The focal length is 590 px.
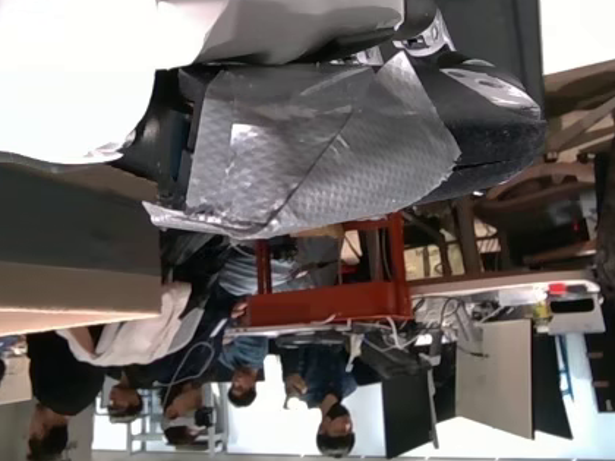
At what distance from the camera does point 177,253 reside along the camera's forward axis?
2105mm

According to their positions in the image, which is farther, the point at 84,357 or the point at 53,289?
the point at 84,357

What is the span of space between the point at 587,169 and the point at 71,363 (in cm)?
196.6

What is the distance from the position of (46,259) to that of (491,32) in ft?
0.937

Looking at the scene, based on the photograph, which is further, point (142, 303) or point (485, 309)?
point (485, 309)

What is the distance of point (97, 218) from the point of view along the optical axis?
0.399m

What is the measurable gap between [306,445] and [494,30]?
19.829ft

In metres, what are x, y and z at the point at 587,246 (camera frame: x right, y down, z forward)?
(0.963, 0.051, 2.114)

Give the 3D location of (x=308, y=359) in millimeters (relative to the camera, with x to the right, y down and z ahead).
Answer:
(-2, 673, 3150)

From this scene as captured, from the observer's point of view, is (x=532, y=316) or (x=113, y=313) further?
(x=532, y=316)

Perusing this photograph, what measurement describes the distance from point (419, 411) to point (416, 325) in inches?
15.40

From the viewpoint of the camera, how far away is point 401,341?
6.410 feet

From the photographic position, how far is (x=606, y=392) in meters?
4.434

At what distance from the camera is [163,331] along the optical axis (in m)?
2.124

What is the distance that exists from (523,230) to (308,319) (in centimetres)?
127.8

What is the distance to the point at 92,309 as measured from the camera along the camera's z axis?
384 millimetres

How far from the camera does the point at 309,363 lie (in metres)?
3.171

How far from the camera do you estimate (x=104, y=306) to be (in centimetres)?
39.3

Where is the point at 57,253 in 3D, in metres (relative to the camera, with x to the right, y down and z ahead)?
(-0.161, 0.015, 0.366)

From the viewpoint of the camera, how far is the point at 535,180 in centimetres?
228.0

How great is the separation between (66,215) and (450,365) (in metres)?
2.378
